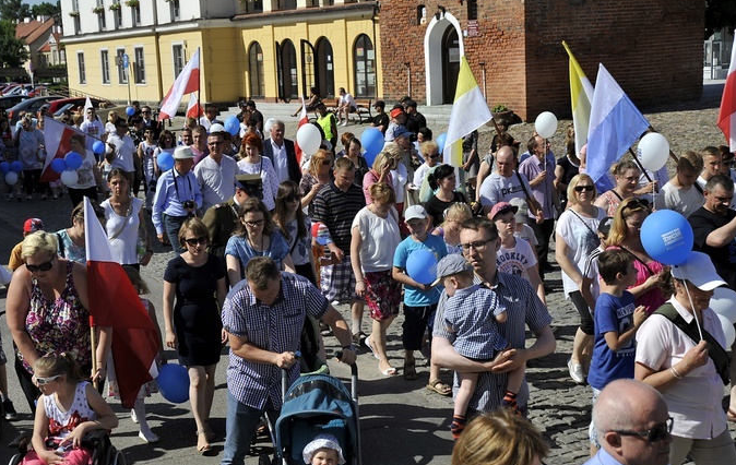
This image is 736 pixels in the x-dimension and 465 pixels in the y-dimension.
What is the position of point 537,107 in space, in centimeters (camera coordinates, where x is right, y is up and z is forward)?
(446, 328, 2582)

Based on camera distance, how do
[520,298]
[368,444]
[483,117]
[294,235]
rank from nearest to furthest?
[520,298], [368,444], [294,235], [483,117]

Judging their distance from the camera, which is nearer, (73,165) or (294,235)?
(294,235)

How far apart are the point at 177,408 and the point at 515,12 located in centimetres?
1954

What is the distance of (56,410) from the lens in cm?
566

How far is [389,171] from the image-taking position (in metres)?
10.7

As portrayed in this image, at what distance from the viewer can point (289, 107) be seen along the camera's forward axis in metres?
36.9

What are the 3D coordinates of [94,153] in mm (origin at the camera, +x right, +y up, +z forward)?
(-5264, 1524, 18801)

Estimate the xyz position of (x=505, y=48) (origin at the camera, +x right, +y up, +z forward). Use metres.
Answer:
(3.64, 4.88, 26.11)

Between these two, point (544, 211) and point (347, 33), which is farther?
point (347, 33)

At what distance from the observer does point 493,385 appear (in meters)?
5.65

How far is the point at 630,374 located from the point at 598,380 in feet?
0.61

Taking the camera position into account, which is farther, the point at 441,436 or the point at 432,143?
the point at 432,143

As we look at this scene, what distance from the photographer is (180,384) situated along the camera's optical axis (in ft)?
23.6

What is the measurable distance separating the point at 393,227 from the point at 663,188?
2.40m

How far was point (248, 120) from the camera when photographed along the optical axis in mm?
16773

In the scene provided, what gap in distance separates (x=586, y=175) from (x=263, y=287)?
3.63m

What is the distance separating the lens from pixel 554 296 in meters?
11.2

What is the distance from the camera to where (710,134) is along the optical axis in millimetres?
21304

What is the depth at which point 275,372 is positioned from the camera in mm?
5887

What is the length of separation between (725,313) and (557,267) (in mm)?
6322

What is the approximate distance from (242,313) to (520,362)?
5.45 ft

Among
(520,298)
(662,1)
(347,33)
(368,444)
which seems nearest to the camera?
(520,298)
